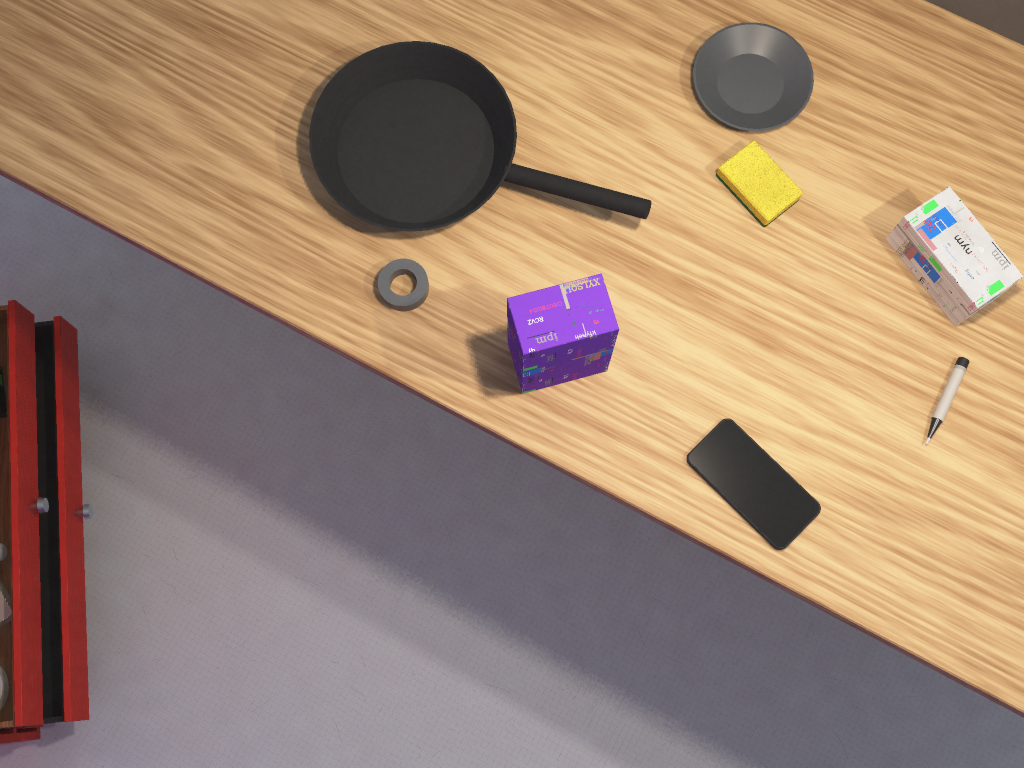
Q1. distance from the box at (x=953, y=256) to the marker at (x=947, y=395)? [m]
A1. My estimate is 0.15 m.

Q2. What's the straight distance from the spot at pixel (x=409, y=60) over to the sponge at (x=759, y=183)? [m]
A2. Estimated: 0.44 m.

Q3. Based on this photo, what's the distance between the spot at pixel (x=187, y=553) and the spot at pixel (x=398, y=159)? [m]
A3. Roughly 1.06 m.

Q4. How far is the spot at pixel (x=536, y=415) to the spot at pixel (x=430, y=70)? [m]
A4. 0.44 m

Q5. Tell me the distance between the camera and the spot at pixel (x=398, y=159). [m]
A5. Its depth is about 1.40 m.

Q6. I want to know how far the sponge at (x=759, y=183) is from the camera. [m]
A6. Approximately 1.37 m.

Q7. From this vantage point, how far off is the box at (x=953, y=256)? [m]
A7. About 1.30 m from the camera.

